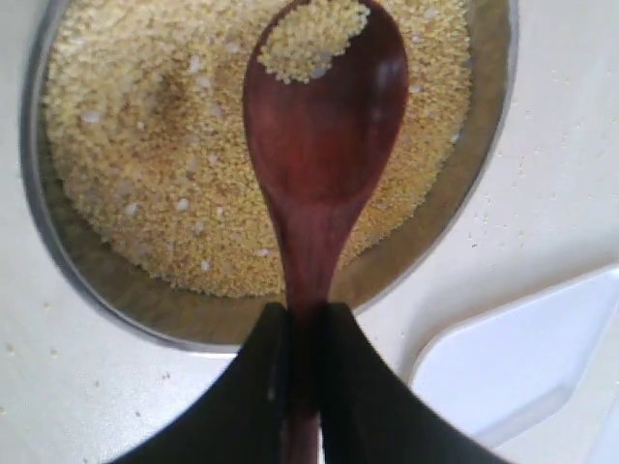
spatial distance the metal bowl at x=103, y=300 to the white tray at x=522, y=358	0.399 m
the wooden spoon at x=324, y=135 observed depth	0.104 m
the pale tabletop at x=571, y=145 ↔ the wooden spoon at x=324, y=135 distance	0.262 m
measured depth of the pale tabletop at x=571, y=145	0.307 m
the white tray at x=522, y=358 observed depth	0.418 m
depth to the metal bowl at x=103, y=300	0.115 m
